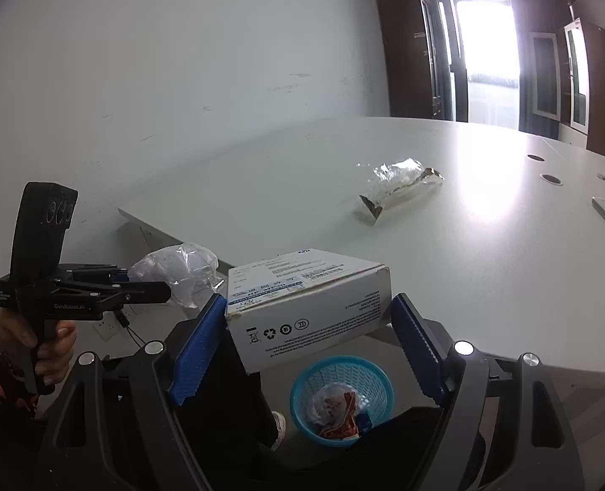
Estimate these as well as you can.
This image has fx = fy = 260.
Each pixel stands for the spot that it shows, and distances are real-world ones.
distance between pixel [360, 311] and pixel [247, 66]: 1160mm
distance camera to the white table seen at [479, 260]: 236mm
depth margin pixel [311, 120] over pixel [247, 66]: 437mm
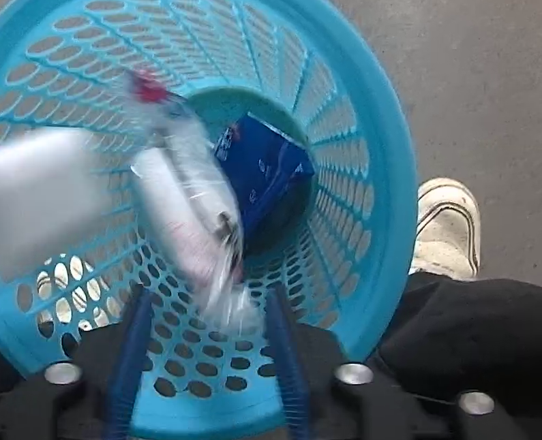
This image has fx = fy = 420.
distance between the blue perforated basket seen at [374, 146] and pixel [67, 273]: 226mm
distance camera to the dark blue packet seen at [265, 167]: 342mm
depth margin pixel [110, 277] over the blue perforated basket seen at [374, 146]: 135mm
